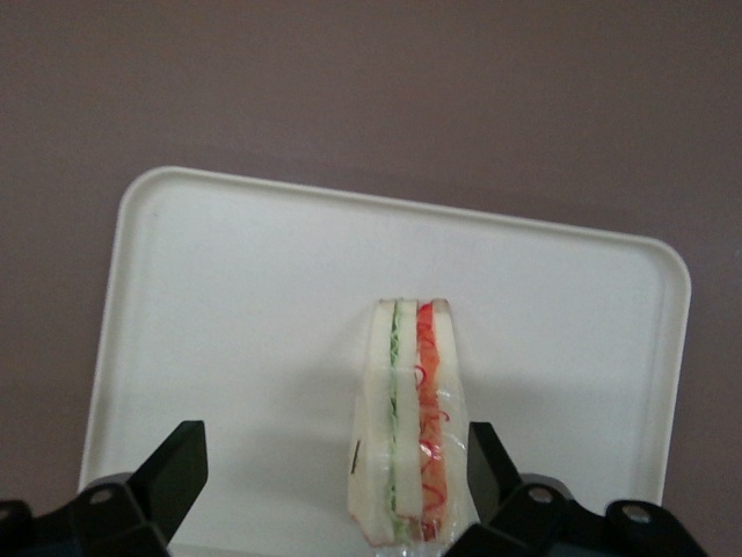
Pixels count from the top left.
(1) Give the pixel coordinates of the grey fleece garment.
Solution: grey fleece garment not visible
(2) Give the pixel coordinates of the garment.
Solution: not in the image
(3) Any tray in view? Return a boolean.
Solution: true
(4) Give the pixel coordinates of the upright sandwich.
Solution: column 408, row 418
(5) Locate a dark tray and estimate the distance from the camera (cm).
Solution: not in the image
